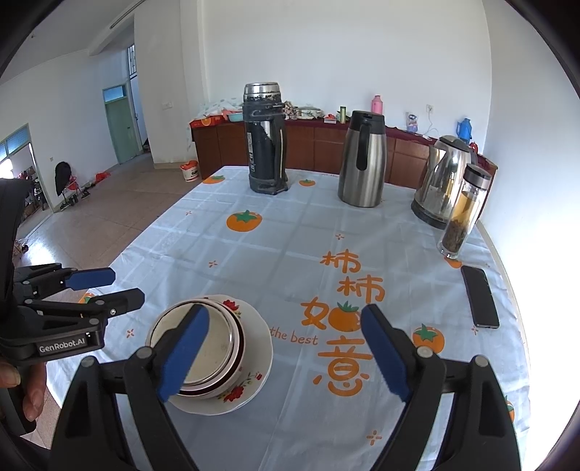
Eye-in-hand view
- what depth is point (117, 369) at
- 0.2 feet
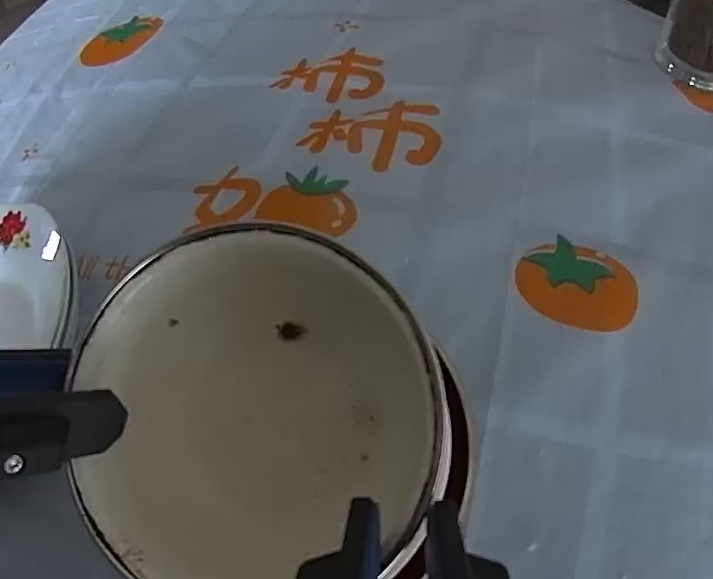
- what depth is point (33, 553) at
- 0.7 feet
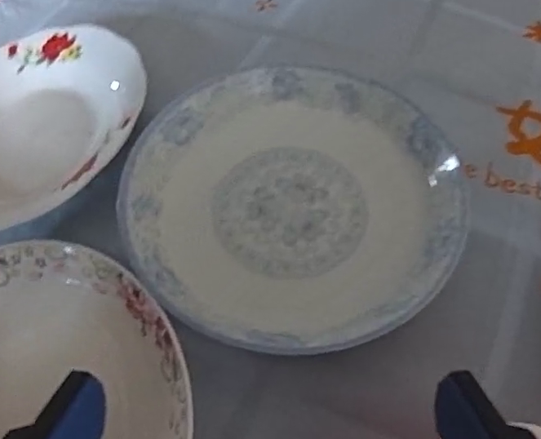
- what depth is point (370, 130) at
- 1.0 feet
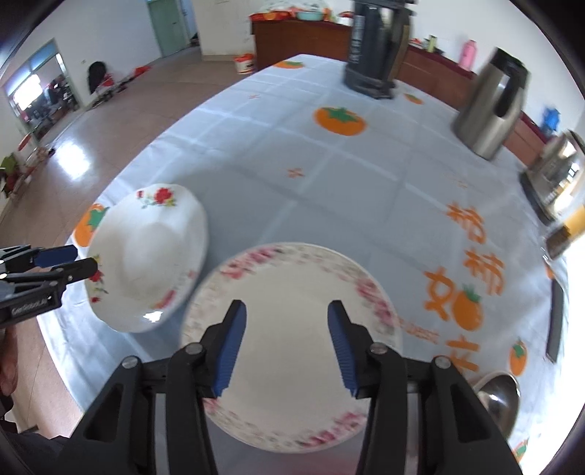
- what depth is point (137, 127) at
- 6.0 feet
